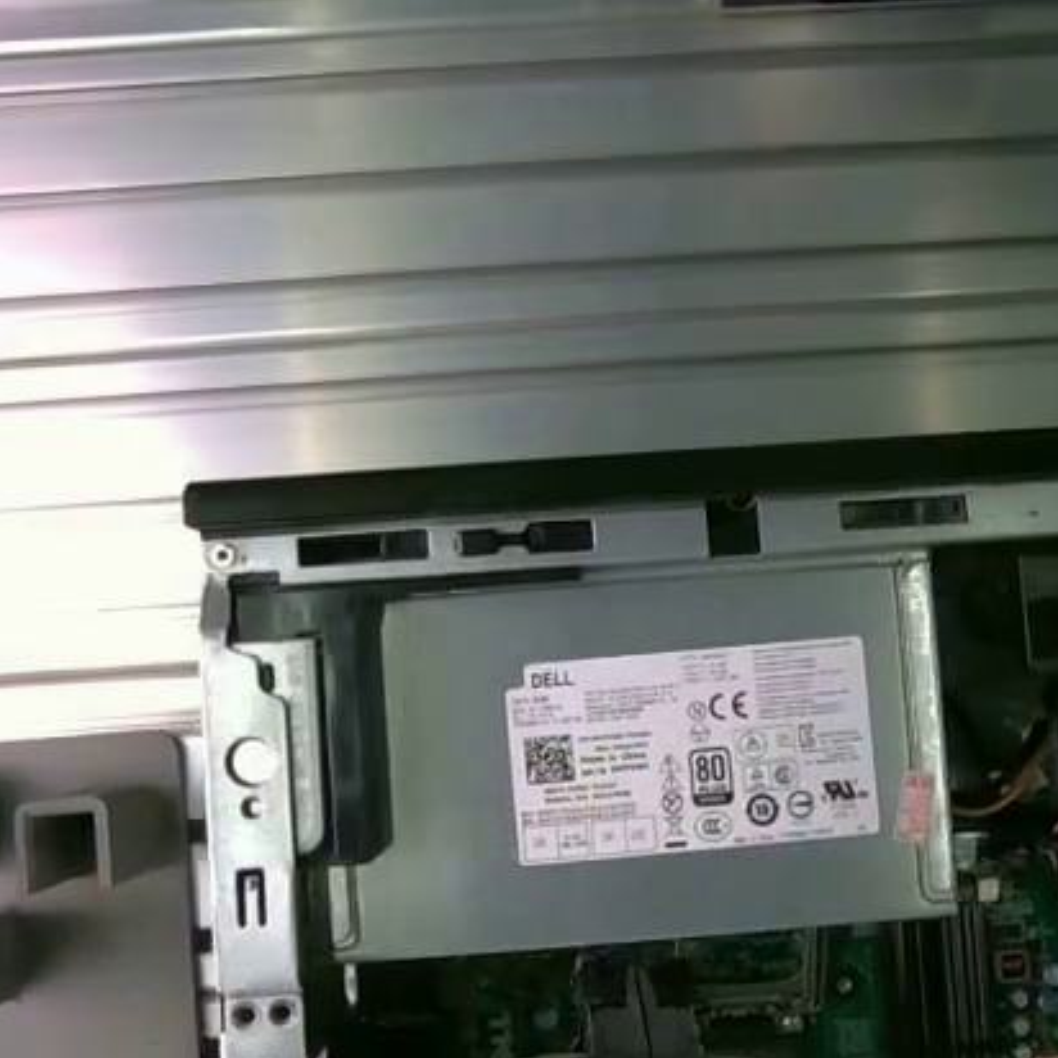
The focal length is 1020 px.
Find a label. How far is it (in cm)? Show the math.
Pixel: (710, 748)
Edge pixels: (513, 767), (869, 736)
Span in pixels = √((869 − 513)² + (767 − 736)²) = 357 px
Real span ≈ 7.6 cm
Depth = focal length × real span / span in pixels = 1020 × 7.6 / 357 = 21.7 cm
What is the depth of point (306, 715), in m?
0.202
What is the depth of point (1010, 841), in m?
0.351
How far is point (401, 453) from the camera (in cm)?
37.6
